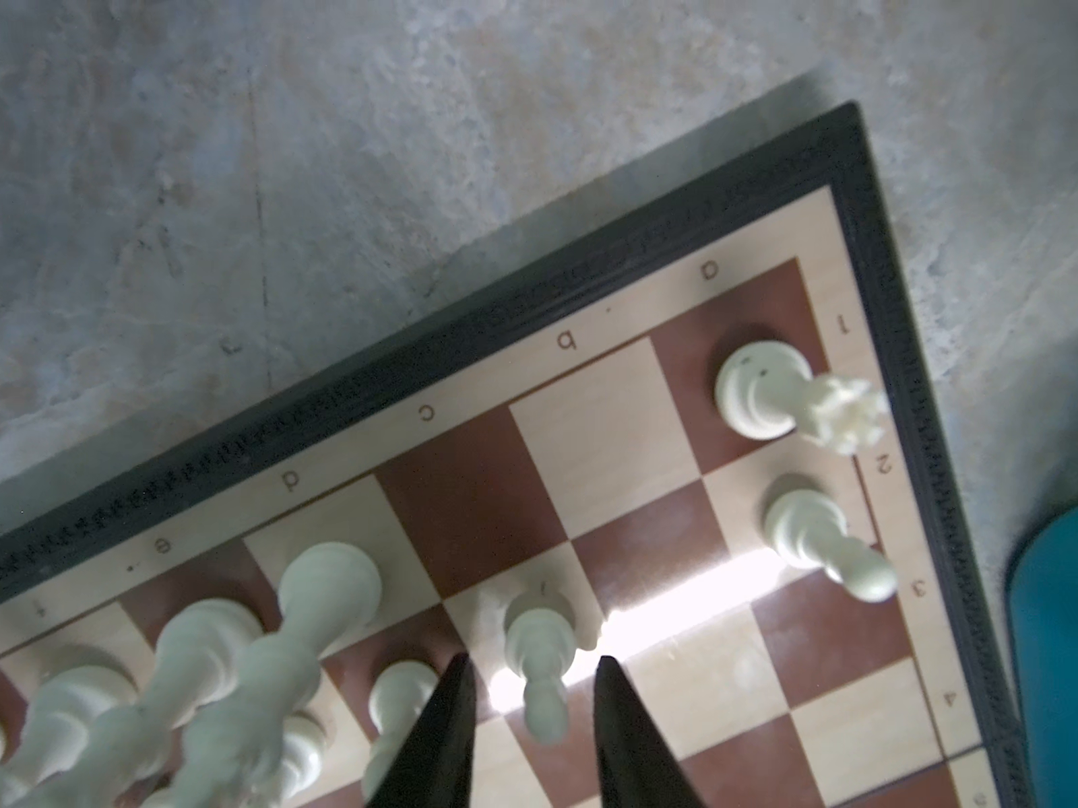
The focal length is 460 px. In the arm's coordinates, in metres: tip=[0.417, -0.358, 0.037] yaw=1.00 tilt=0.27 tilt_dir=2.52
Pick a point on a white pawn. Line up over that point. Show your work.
White pawn: pixel (542, 650)
Going straight down, the gripper lands at: (528, 678)
Gap right in the picture ≈ 0.003 m
Gap up in the picture ≈ 0.005 m
Picture right, in the arm's axes = (cos(yaw), sin(yaw)) = (cos(1.00), sin(1.00)) = (0.540, 0.841)
Picture up, in the arm's axes = (-sin(yaw), cos(yaw)) = (-0.841, 0.540)
Move = gap right × picture right + gap up × picture up = 0.003 × (0.540, 0.841) + 0.005 × (-0.841, 0.540) = (-0.003, 0.005) m
New position = tip + move = (0.417, -0.358) + (-0.003, 0.005) = (0.414, -0.353) m
Distance to move = √((-0.003)² + 0.005²) = 0.006 m
Lined up already (within 0.02 m)? 0.006 < 0.02, so yes
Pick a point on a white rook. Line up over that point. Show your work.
White rook: pixel (759, 391)
Going straight down, the gripper lands at: (528, 678)
Gap right in the picture ≈ 0.043 m
Gap up in the picture ≈ 0.055 m
Picture right, in the arm's axes = (cos(yaw), sin(yaw)) = (cos(1.00), sin(1.00)) = (0.540, 0.841)
Picture up, in the arm's axes = (-sin(yaw), cos(yaw)) = (-0.841, 0.540)
Move = gap right × picture right + gap up × picture up = 0.043 × (0.540, 0.841) + 0.055 × (-0.841, 0.540) = (-0.023, 0.066) m
New position = tip + move = (0.417, -0.358) + (-0.023, 0.066) = (0.394, -0.292) m
Distance to move = √((-0.023)² + 0.066²) = 0.070 m
Lined up already (within 0.02 m)? 0.070 ≥ 0.02, so no
